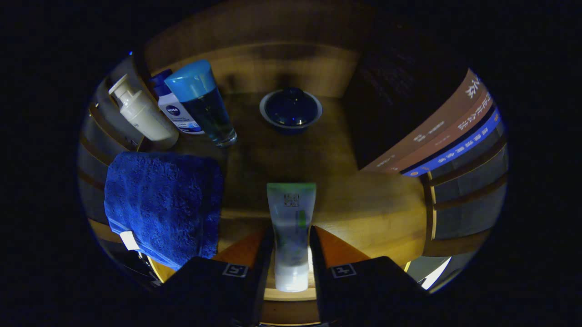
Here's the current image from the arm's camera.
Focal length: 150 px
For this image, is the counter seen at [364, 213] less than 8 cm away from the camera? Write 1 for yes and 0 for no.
0
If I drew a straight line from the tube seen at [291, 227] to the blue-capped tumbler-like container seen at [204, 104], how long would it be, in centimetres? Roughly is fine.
16 cm.
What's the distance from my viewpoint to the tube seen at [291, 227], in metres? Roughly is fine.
0.14 m.
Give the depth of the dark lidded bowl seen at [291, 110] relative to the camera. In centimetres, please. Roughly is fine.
16 cm.
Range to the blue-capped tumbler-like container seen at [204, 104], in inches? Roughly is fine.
4 in.
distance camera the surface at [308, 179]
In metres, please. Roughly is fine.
0.19 m.
